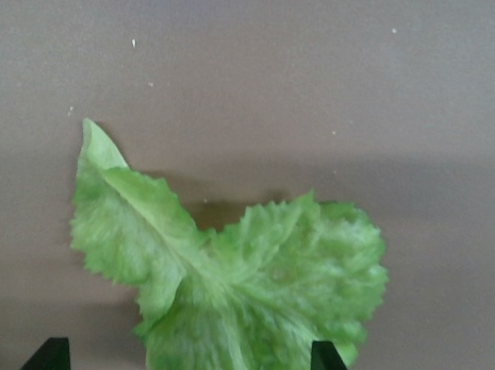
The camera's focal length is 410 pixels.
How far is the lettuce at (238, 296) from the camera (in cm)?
20.0
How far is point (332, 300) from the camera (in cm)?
19.6
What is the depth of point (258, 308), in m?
0.194
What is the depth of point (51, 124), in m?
0.180
